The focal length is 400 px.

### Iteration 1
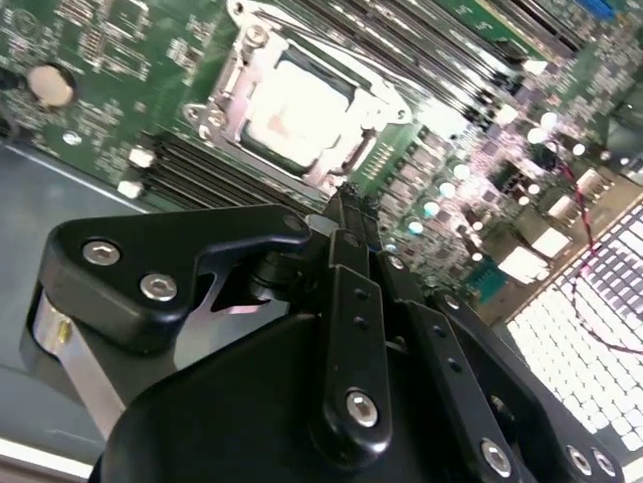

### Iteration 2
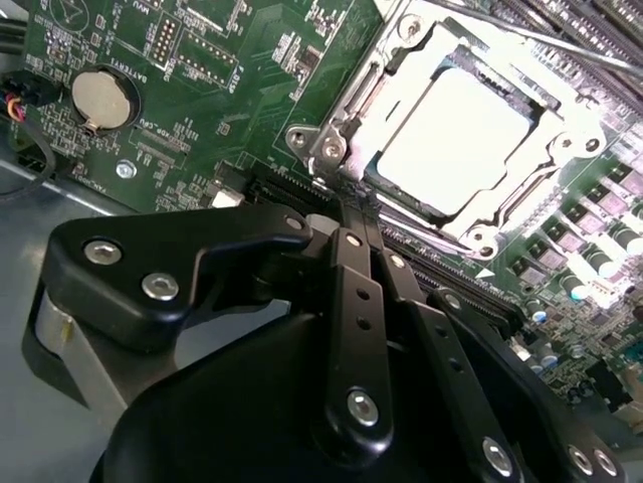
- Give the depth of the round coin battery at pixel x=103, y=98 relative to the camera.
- 13.7 cm
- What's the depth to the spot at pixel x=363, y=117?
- 13.8 cm
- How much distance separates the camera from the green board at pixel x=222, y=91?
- 14.1 cm
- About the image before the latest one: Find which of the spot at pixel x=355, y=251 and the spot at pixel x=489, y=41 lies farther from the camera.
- the spot at pixel x=489, y=41
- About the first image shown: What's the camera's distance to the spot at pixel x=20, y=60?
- 19.7 cm
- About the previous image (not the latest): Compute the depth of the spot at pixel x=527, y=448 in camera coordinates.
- 8.3 cm
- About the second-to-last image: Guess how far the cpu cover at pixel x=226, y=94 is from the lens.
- 19.8 cm
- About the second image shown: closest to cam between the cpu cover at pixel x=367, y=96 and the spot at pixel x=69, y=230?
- the spot at pixel x=69, y=230
